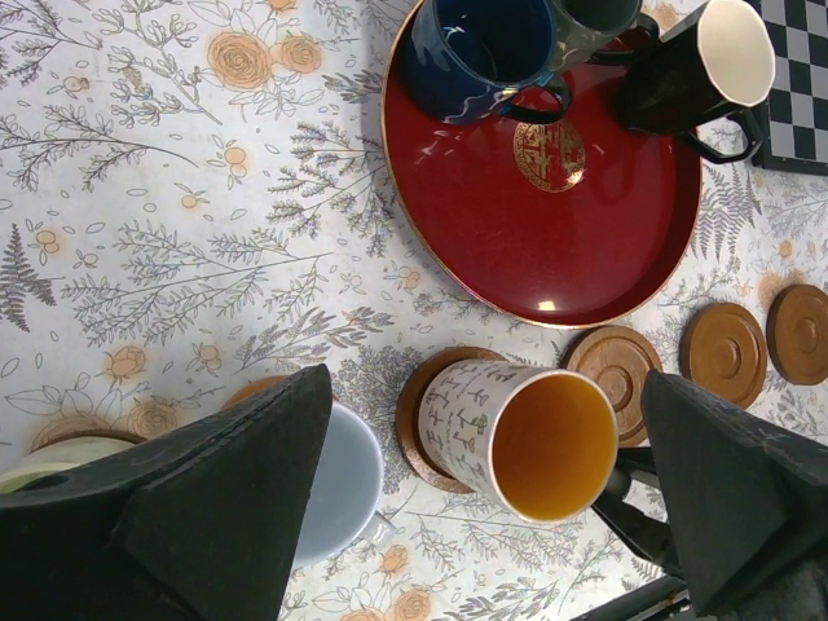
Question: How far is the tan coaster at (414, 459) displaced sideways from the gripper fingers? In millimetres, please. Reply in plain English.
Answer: Taken left-right from the claw, the tan coaster at (414, 459) is located 56 mm to the left.

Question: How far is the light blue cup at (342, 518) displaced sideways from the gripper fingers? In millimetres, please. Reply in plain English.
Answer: Taken left-right from the claw, the light blue cup at (342, 518) is located 79 mm to the left.

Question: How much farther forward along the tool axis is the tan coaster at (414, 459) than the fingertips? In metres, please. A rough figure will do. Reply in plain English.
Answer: Counting only the direction the gripper points, the tan coaster at (414, 459) is ahead of the jaw tips by 0.10 m.

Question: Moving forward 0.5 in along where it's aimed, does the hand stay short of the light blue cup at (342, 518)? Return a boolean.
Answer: true

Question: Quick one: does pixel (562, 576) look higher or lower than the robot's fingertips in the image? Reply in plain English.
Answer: In the image, pixel (562, 576) appears lower than the robot's fingertips.

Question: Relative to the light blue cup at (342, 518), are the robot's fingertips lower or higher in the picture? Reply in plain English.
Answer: In the picture, the robot's fingertips appear higher than the light blue cup at (342, 518).

